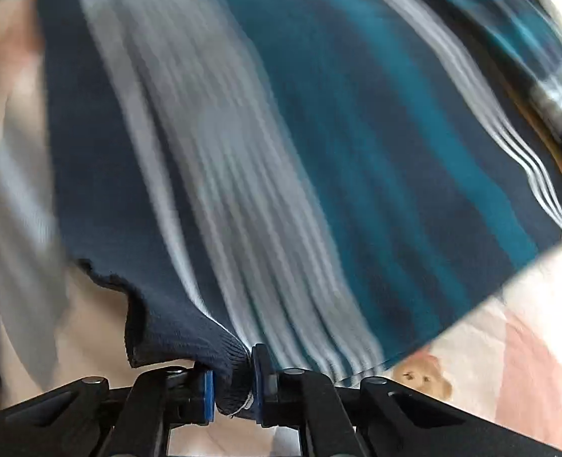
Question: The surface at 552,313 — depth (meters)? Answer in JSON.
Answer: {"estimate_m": 0.213}

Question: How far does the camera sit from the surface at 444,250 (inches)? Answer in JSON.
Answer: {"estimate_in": 8.6}

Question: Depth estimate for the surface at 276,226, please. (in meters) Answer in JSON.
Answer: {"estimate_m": 0.216}

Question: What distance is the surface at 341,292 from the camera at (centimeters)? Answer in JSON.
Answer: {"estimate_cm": 20.5}

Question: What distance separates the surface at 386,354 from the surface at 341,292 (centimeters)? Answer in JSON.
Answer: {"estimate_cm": 4.3}

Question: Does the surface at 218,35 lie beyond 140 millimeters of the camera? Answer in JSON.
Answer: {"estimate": true}

